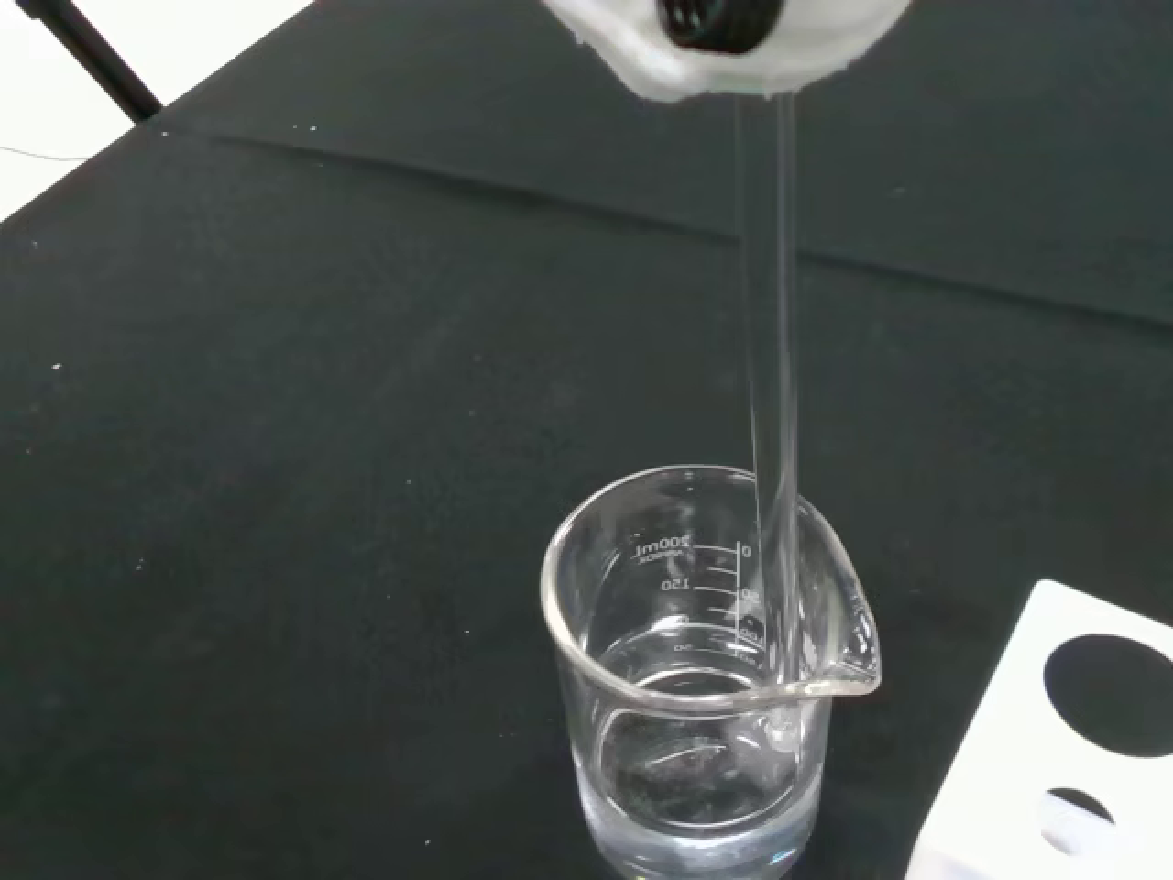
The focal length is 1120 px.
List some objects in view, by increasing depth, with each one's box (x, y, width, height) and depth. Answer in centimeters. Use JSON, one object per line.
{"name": "white rack with holes", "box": [907, 581, 266, 299], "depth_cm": 21.5}
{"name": "clear glass beaker", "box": [541, 466, 339, 414], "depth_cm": 25.7}

